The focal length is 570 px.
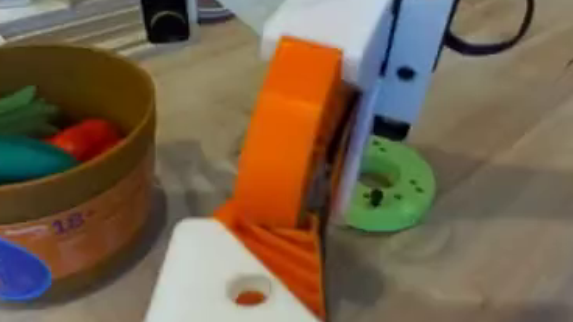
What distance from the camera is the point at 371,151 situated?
42.8 centimetres

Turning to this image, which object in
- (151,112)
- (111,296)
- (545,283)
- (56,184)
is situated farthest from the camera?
(545,283)

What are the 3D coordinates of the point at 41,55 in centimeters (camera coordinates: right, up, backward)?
(-15.3, 6.6, -36.4)

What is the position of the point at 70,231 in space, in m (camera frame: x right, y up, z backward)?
(-0.109, -0.035, -0.296)

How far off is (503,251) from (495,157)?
0.349 ft

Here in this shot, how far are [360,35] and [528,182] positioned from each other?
328 millimetres

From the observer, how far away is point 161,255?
36.3cm

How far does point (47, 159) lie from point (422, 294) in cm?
22.8

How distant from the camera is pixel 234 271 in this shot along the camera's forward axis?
0.388 feet

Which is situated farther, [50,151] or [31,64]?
[31,64]

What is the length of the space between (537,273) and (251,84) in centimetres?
29.1

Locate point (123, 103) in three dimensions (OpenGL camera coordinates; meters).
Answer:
(-0.104, 0.037, -0.369)

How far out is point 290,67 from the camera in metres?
0.152

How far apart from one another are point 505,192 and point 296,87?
334 mm

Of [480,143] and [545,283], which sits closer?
[545,283]

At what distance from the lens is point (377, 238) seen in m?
0.386

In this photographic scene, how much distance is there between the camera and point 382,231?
1.267 feet

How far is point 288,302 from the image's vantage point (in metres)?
0.110

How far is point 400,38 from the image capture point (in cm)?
21.0

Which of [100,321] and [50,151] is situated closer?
[50,151]

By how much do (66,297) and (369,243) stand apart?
190mm

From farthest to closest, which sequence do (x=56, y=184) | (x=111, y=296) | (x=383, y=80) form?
(x=111, y=296), (x=56, y=184), (x=383, y=80)

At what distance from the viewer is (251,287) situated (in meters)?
0.116
